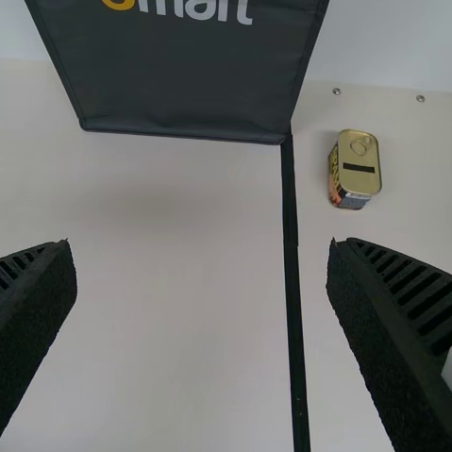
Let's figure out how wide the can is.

65 millimeters

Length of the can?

108 millimeters

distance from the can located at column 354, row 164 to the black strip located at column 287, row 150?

103 millimeters

